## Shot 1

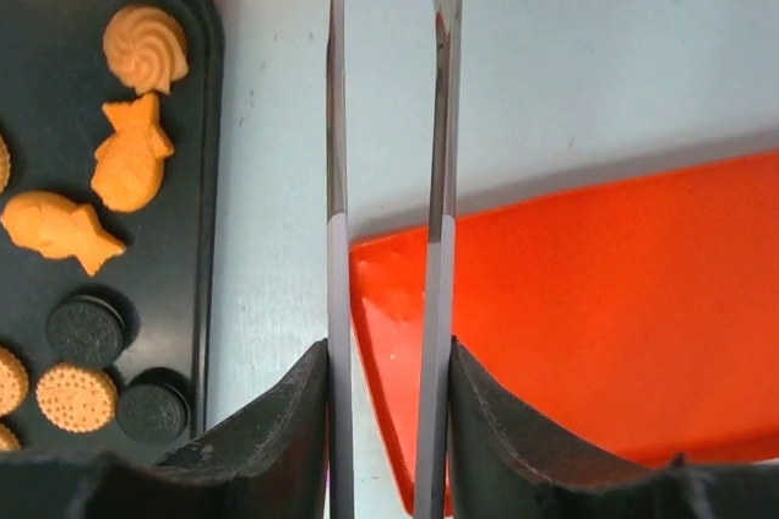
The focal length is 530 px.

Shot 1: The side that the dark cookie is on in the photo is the left.
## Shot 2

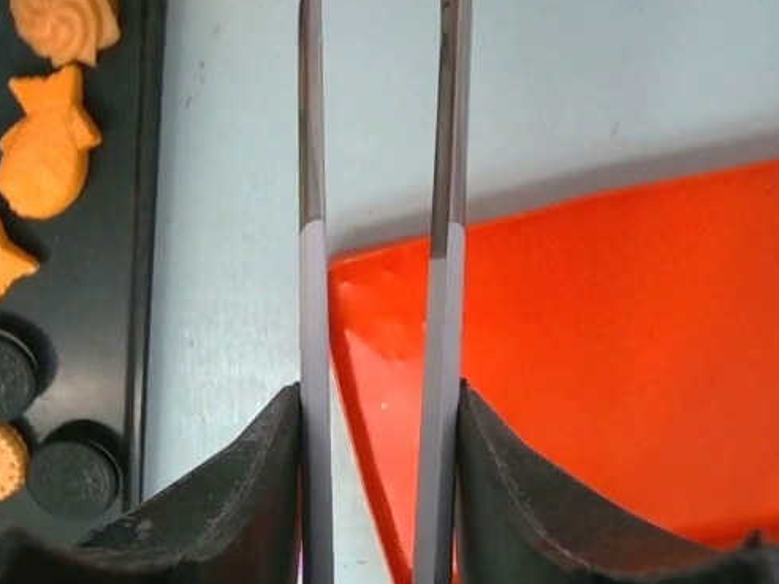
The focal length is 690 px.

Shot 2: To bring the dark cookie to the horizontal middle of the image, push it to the right.
